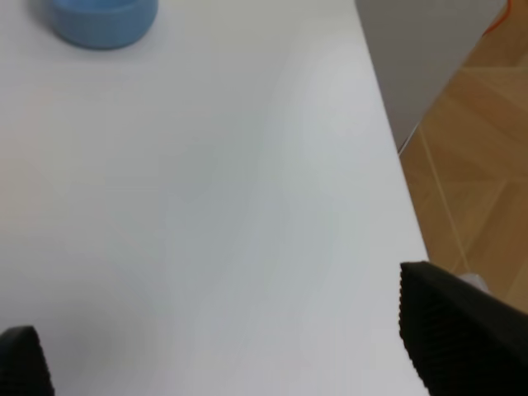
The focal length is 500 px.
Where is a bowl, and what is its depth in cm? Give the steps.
Position in the image: (91, 24)
Edge pixels: (53, 24), (151, 24)
Span in the image = 151 - 53 = 98 px
True span ≈ 8.4 cm
Depth = focal length * true span / span in the image = 500 * 8.4 / 98 = 42.9 cm
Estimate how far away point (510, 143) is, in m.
1.449
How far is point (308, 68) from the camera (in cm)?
45.8
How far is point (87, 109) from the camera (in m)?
0.421
